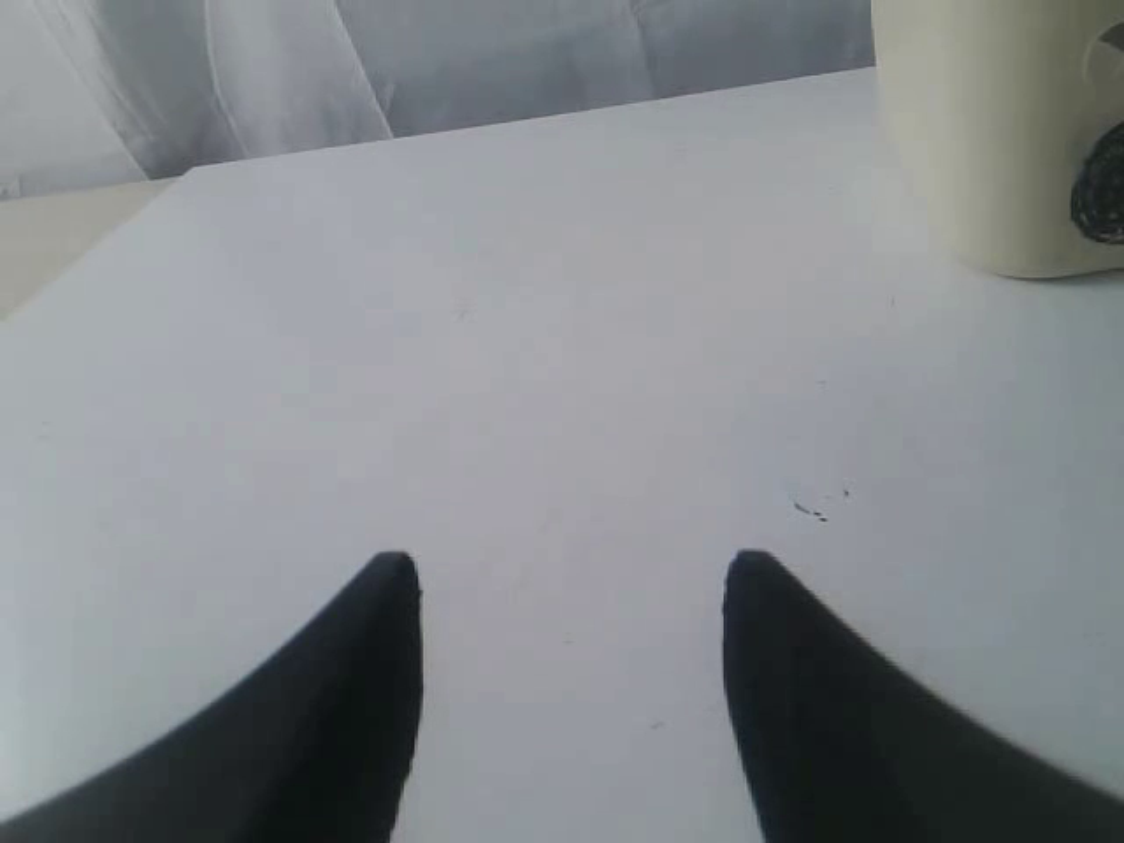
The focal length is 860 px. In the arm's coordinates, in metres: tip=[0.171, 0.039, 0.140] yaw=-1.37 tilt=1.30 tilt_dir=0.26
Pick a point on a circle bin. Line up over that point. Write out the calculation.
Circle bin: at (1001, 143)
Spot straight below the gripper: below the image
Error right in the image: about 0.169 m
Error up in the image: about 0.267 m
Image right, in the arm's axes = (cos(yaw), sin(yaw)) = (cos(-1.37), sin(-1.37)) = (0.199, -0.980)
Image up, in the arm's axes = (-sin(yaw), cos(yaw)) = (0.980, 0.199)
Move = error right * image right + error up * image up = 0.169 * (0.199, -0.980) + 0.267 * (0.980, 0.199) = (0.295, -0.112) m
Goal = tip + move = (0.171, 0.039) + (0.295, -0.112) = (0.466, -0.073) m
Length of the move = sqrt(0.295^2 + (-0.112)^2) = 0.316 m
Lined up before the move (within 0.02 m)? 0.316 >= 0.02, so no
